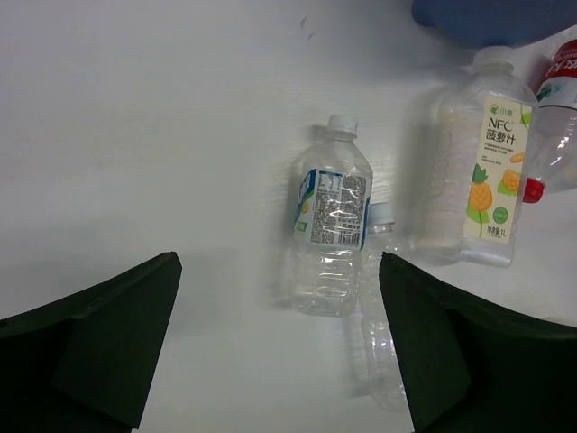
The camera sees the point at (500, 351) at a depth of 64 mm.
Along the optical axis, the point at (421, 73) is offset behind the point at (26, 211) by 75 mm.
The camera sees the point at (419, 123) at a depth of 409 mm.
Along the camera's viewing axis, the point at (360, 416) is 401 mm out.
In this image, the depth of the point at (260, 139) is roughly 375 mm.
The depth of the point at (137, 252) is 353 mm.
